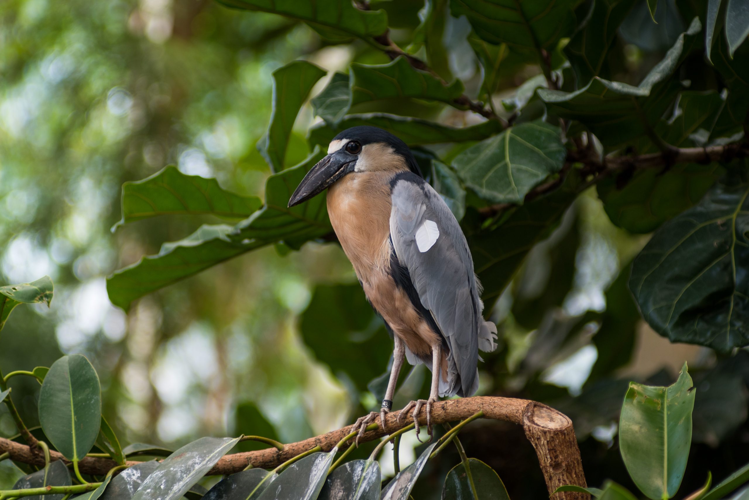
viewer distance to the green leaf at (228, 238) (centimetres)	100.7
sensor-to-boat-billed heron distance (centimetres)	84.7
